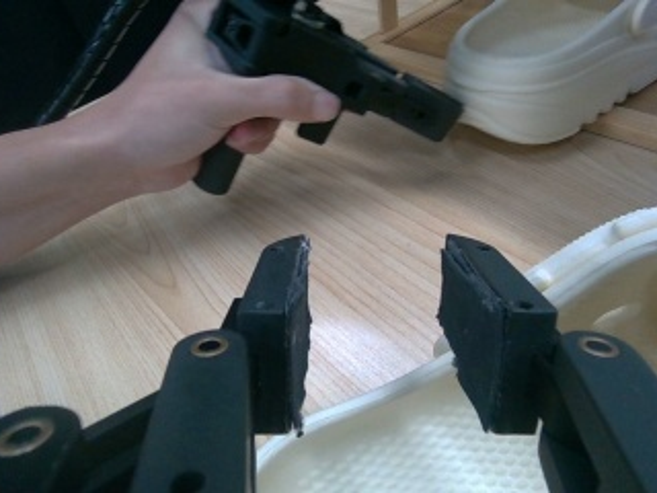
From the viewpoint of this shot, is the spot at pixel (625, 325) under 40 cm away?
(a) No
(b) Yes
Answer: b
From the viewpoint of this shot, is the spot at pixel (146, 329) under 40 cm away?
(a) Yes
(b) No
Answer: a
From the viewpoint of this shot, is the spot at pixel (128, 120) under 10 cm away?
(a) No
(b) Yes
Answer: a
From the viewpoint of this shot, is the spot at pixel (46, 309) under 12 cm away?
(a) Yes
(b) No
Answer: b
